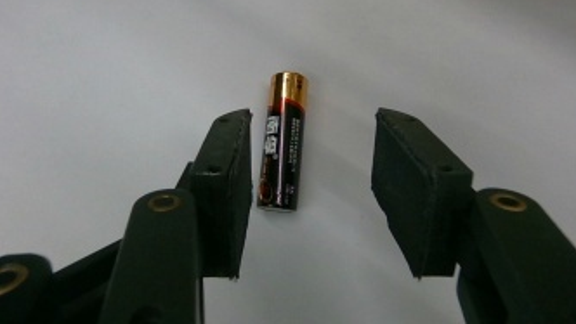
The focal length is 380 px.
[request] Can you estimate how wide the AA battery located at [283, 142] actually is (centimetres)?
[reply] about 1.3 centimetres
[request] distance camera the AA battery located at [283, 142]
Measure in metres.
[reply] about 0.131 metres
